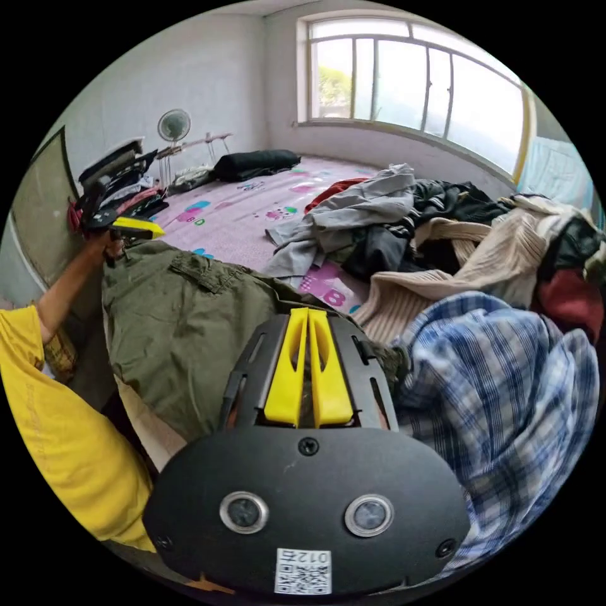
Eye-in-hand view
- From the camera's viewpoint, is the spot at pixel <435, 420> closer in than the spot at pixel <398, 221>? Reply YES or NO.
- YES
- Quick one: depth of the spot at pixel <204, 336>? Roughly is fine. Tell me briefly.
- The spot at pixel <204, 336> appears at a camera distance of 26 cm.
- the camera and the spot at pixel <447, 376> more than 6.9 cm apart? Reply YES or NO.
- YES
